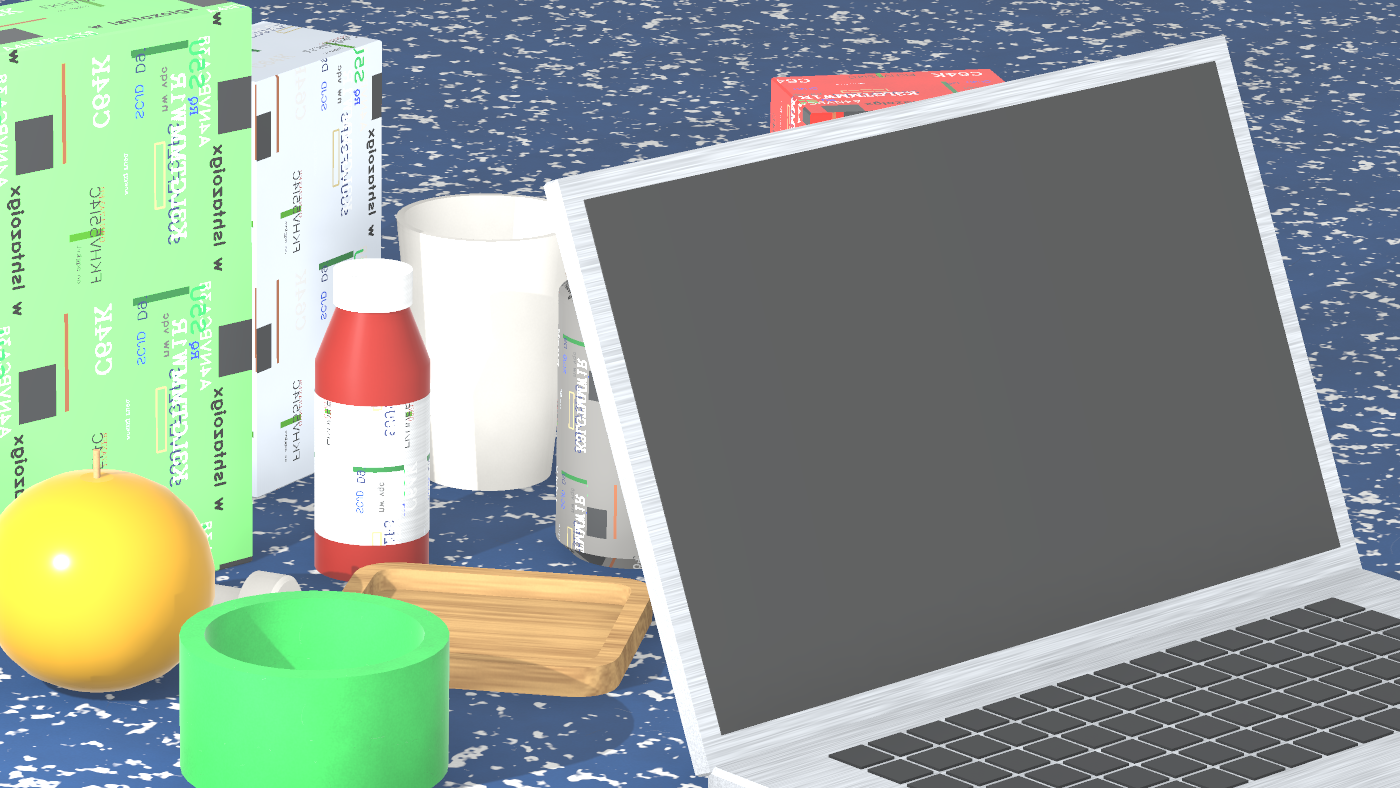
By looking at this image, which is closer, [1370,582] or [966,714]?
[966,714]

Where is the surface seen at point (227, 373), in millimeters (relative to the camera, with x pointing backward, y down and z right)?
(-2308, -8, -178)

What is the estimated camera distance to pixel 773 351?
2.148 metres

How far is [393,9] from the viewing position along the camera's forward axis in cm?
322.6

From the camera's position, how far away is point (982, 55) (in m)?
3.153

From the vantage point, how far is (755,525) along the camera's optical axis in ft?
6.984

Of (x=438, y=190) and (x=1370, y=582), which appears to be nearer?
(x=1370, y=582)

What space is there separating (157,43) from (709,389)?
26.9 centimetres

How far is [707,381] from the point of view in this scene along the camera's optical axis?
6.974ft

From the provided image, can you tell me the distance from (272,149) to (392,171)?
0.523 metres

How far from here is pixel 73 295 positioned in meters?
2.247

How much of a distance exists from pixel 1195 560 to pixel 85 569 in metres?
0.414

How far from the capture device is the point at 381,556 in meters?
2.315

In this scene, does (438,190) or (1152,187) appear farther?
(438,190)

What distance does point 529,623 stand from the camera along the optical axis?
2.267 meters

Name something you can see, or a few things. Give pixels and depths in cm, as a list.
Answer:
- bottle (371,424): 229.9 cm
- laptop (985,447): 220.6 cm

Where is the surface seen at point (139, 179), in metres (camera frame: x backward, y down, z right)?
(-2.257, -0.079, -0.206)

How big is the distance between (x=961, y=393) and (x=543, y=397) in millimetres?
273
